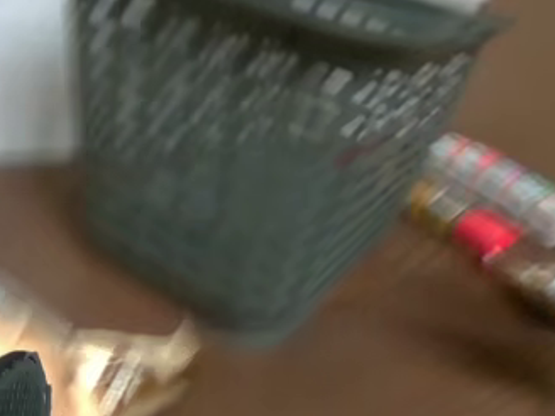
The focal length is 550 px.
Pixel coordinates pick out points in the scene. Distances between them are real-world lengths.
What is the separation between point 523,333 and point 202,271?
0.350 metres

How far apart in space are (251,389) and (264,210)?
143 millimetres

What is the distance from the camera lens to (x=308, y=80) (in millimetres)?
311

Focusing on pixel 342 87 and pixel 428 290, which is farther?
pixel 428 290

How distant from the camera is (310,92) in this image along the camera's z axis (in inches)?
12.45

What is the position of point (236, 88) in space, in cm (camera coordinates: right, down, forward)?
(-2.5, -7.3, 33.5)

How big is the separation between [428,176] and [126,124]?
0.623 meters

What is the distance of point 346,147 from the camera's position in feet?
1.132

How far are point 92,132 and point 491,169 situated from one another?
0.618m

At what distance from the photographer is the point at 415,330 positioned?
0.527 m

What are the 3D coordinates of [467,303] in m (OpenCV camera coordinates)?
(0.208, 0.104, 0.591)

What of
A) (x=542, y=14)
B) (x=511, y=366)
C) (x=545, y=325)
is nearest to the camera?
(x=511, y=366)

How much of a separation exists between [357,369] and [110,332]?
202 mm

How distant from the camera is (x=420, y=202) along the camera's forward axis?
2.403 ft

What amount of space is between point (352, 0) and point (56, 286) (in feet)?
1.562

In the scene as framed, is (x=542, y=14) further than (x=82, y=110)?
Yes

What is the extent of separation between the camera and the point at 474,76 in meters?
1.064

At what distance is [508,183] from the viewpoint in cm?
80.1

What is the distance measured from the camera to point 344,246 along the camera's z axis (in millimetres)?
465

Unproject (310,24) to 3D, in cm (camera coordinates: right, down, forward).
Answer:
(1.7, -9.5, 28.0)

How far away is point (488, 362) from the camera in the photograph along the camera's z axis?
0.506 metres

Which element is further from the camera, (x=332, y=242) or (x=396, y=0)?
(x=396, y=0)

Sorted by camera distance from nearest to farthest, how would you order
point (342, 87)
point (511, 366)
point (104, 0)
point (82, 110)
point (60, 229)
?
point (342, 87), point (104, 0), point (82, 110), point (511, 366), point (60, 229)
